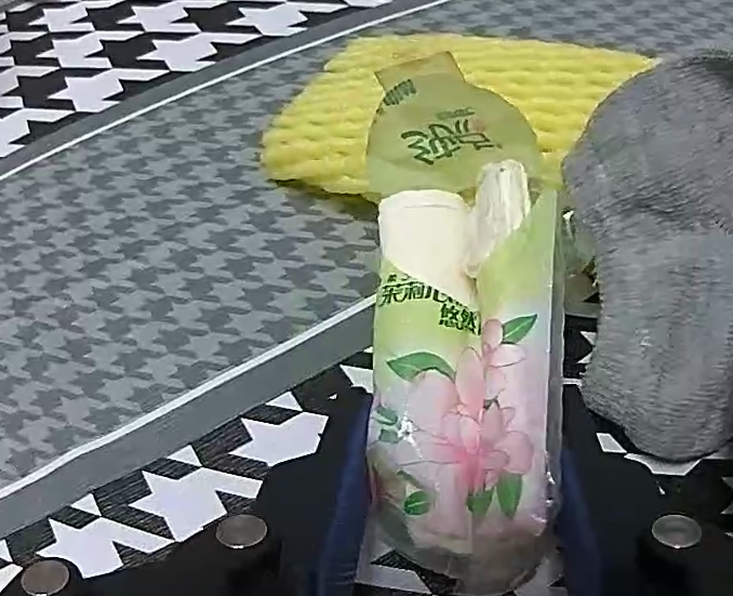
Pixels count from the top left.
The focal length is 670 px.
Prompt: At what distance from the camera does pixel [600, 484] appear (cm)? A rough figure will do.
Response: About 9 cm from the camera.

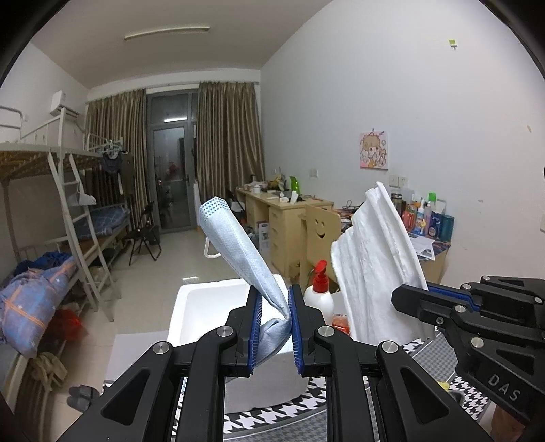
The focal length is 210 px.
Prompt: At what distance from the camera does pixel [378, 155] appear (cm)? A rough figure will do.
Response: About 135 cm from the camera.

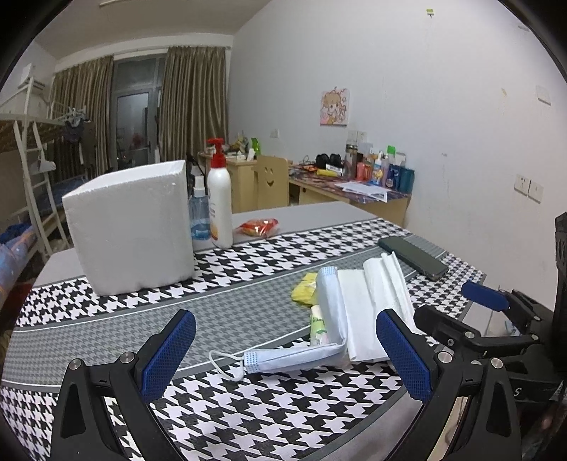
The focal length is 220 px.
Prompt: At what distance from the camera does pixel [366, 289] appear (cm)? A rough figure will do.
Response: About 21 cm from the camera.

